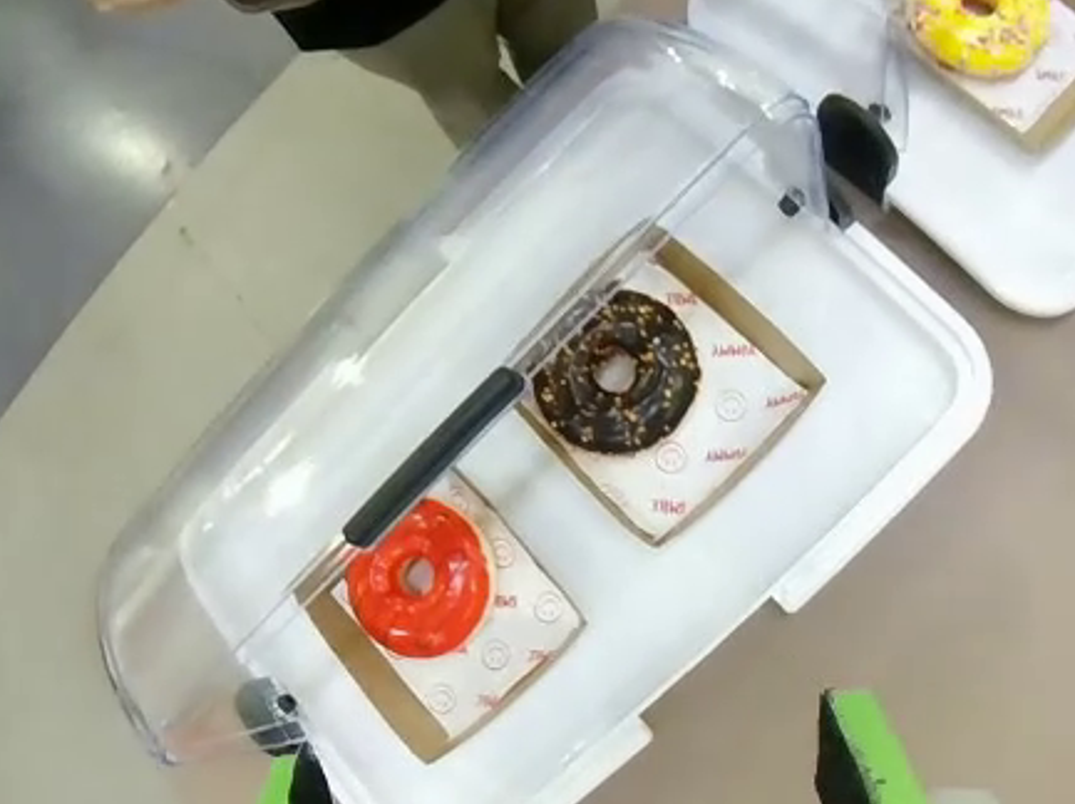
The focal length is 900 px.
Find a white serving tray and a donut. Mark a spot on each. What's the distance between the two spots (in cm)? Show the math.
White serving tray: pixel (904, 395), depth ~ 45.7 cm
Donut: pixel (624, 420), depth ~ 49.5 cm
Difference across the image ~ 15.3 cm
Depth difference = 49.5 - 45.7 = 3.8 cm
Straight-line distance = sqrt(difference across the image**2 + depth difference**2) = sqrt(15.3**2 + 3.8**2) = 15.8 cm
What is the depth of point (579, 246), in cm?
34.9
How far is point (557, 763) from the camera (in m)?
0.50
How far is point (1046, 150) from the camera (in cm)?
43.7
